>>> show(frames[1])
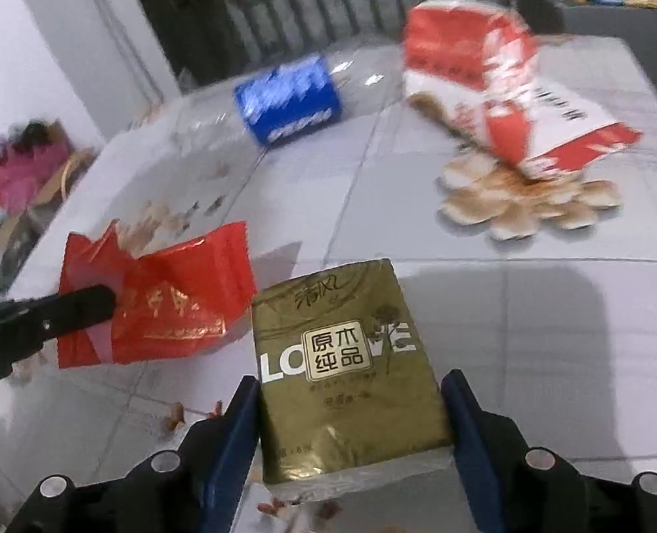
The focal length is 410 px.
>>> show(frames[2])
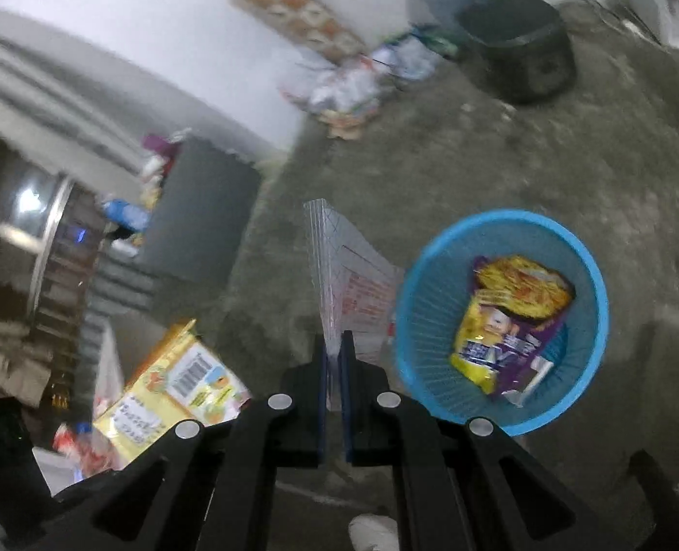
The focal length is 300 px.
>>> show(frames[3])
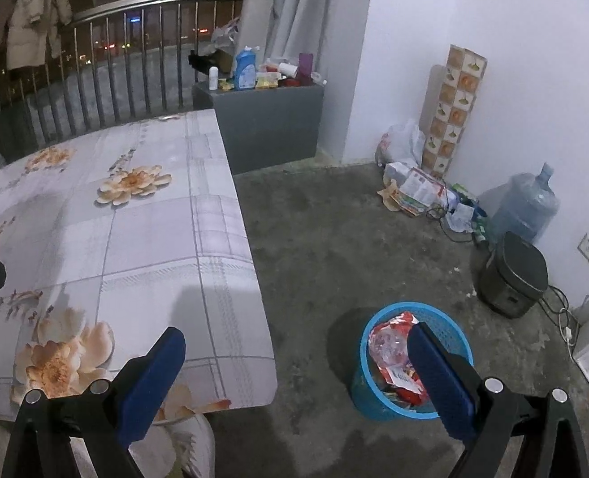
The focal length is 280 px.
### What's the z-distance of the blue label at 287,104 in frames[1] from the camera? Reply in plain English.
Its depth is about 30.1 cm.

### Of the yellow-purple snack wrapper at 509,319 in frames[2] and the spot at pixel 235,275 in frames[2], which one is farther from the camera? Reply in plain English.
It's the spot at pixel 235,275 in frames[2].

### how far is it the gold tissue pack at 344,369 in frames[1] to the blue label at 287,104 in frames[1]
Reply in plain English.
Estimated: 24.8 cm.

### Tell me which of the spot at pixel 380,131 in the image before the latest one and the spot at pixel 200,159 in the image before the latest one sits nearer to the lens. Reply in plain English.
Should be the spot at pixel 380,131 in the image before the latest one.

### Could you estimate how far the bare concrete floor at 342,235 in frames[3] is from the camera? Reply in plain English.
Somewhere near 100.2 cm.

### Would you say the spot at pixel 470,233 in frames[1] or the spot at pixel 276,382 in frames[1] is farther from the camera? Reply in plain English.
The spot at pixel 470,233 in frames[1] is deeper.

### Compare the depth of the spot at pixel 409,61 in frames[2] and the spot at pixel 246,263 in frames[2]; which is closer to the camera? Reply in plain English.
It's the spot at pixel 409,61 in frames[2].

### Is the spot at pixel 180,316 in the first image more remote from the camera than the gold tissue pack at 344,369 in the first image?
Yep.

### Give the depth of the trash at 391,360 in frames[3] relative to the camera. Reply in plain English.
Depth: 44.9 cm.

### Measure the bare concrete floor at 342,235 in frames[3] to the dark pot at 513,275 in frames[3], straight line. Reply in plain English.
That's roughly 62.7 cm.

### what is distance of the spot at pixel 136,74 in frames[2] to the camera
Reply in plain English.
Somewhere near 74.8 cm.

